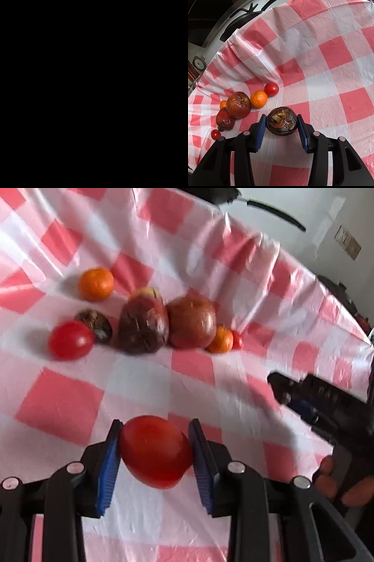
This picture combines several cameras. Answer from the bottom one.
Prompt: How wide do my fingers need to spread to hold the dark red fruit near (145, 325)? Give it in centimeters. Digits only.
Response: 4.7

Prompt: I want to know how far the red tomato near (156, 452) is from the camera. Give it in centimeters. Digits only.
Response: 9.8

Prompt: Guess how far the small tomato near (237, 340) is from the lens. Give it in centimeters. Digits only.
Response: 30.5

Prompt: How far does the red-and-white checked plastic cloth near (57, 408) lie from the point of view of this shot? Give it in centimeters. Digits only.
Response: 14.8

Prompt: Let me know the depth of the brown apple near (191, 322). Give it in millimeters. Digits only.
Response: 229

